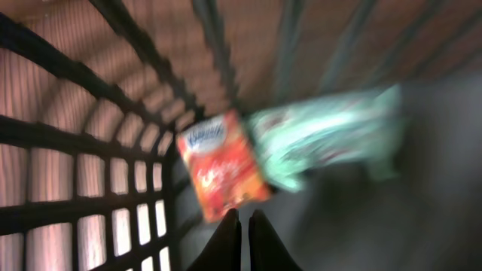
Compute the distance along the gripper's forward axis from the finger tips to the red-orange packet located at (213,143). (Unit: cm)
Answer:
~9.0 centimetres
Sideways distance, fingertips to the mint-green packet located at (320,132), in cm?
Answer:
5.6 centimetres right
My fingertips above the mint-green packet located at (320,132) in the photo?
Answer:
no
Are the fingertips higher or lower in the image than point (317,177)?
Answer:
lower
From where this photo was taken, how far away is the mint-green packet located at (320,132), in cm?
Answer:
~17.5 centimetres
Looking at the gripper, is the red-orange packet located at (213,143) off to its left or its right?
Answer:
left
